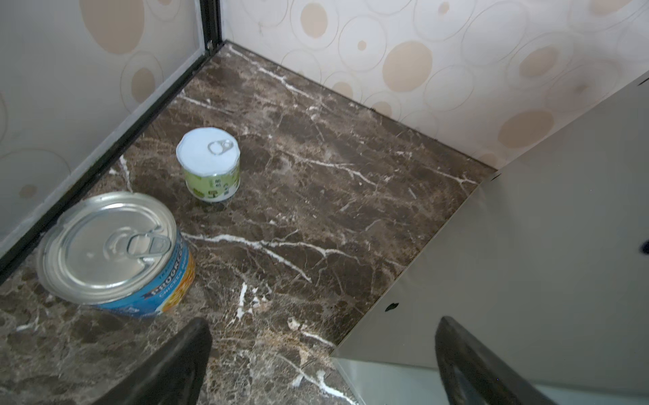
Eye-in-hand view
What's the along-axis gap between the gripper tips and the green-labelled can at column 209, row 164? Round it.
approximately 0.22 meters

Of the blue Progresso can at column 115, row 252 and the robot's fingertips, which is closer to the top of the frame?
the blue Progresso can at column 115, row 252

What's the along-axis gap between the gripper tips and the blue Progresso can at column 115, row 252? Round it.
approximately 0.08 meters

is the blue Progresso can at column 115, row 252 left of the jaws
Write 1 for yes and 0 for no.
1

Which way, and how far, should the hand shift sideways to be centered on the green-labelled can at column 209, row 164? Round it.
left: 0.14 meters

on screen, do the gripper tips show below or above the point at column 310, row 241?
below

